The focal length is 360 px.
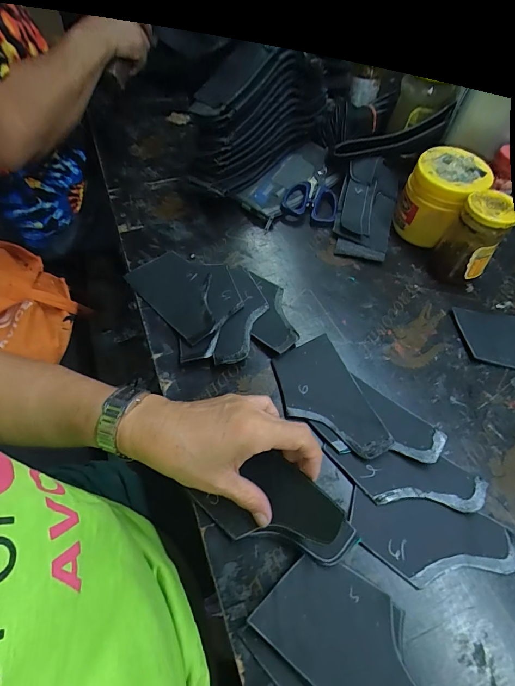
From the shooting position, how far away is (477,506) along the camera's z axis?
0.311 m

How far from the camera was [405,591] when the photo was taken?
287mm

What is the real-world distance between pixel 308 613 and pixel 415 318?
324 mm

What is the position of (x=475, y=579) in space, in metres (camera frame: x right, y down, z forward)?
(0.179, 0.194, 0.291)

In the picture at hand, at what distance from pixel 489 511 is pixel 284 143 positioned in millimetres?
529

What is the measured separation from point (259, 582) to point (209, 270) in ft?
1.096

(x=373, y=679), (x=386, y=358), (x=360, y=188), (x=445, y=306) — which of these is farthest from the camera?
(x=360, y=188)

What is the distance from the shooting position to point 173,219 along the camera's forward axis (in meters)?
0.517

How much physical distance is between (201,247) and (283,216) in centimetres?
13.3

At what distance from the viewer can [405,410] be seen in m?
0.358

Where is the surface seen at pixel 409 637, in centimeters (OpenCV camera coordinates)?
(11.6, 22.6, 27.2)

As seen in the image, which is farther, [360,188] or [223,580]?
[360,188]

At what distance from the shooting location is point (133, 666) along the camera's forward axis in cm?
21.4

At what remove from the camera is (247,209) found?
521 mm

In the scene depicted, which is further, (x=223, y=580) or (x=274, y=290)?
(x=274, y=290)

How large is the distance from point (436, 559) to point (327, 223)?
16.19 inches

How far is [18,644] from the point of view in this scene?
16.4 cm

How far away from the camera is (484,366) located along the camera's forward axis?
39.9 cm

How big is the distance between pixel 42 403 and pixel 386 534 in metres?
0.313

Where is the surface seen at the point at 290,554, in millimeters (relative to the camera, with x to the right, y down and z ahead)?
(28, 178, 298)

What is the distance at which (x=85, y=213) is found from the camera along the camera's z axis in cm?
71.3

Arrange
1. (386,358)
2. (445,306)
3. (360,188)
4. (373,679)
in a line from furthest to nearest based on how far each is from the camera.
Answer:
(360,188)
(445,306)
(386,358)
(373,679)

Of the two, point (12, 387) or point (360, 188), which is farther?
point (360, 188)
